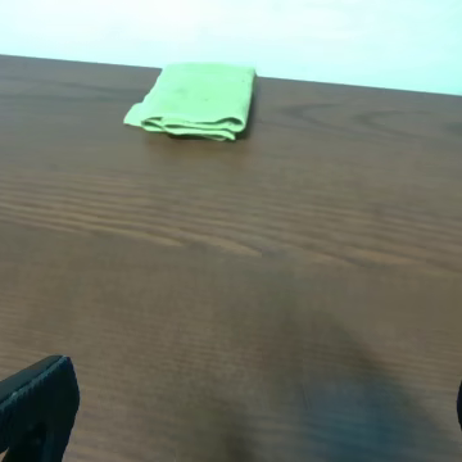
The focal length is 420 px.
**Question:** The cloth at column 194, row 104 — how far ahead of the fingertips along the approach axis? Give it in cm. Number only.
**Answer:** 40.2

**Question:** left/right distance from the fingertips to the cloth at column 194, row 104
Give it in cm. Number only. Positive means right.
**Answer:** -7.8

